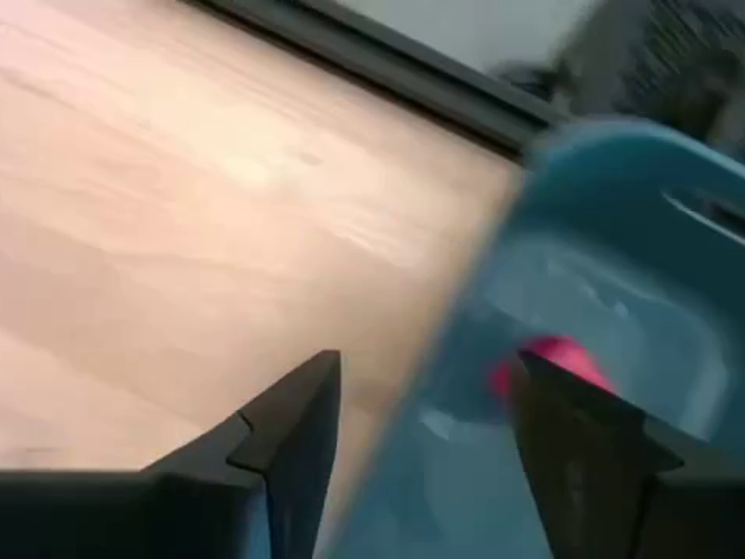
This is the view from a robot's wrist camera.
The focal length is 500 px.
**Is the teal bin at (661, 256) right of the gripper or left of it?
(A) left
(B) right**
B

